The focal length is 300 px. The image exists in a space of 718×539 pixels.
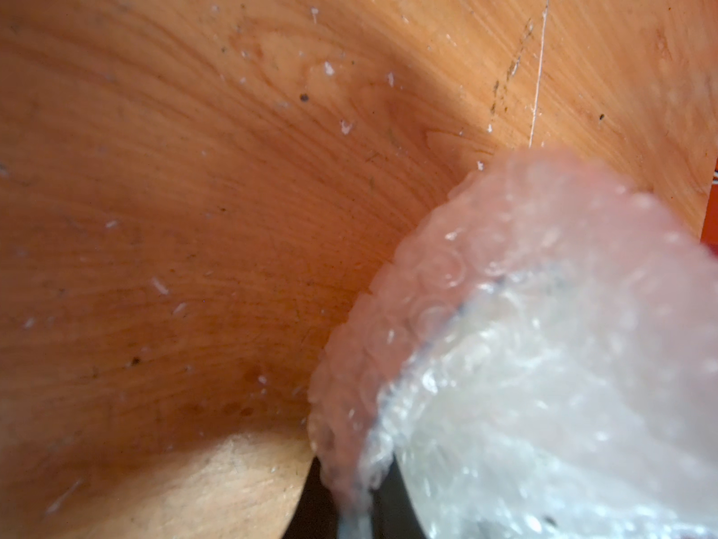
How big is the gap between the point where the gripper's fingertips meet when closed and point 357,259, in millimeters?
55

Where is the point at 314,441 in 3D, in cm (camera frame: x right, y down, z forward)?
(-1.3, 4.5, 8.5)

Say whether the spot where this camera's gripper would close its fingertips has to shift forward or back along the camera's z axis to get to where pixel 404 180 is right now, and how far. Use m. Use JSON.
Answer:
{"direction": "forward", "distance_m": 0.026}

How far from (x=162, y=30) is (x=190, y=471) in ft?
0.369

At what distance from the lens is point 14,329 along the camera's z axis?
0.209ft

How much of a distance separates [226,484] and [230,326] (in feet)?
0.159

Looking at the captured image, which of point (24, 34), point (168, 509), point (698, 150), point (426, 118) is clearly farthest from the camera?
point (698, 150)

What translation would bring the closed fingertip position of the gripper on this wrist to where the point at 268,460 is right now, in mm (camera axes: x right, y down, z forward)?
(-28, 13, 7)

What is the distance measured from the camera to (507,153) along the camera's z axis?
0.526 feet

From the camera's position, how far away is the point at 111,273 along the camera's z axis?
0.072 m

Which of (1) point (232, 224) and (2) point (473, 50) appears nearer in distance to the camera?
(1) point (232, 224)

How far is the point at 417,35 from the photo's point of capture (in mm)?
116

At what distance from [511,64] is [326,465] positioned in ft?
0.601

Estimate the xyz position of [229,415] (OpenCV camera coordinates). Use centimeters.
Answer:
(-4.1, 4.3, 9.3)

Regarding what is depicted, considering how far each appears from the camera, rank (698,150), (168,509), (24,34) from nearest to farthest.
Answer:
1. (24,34)
2. (168,509)
3. (698,150)

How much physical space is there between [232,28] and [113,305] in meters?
0.075

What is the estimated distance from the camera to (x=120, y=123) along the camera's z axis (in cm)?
6.9

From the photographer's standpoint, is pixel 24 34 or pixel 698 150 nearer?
pixel 24 34

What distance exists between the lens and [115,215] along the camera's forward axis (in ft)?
0.233

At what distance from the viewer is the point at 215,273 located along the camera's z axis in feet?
0.282

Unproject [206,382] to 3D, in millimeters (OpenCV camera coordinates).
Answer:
(-45, 31, 88)

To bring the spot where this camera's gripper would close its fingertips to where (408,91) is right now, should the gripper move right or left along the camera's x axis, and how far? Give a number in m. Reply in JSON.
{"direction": "right", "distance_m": 0.022}

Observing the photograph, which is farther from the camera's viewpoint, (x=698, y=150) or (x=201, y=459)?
(x=698, y=150)

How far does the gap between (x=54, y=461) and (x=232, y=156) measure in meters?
0.083

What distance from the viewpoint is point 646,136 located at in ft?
0.926

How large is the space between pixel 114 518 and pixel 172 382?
0.035m

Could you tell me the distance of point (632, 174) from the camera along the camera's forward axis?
0.891ft
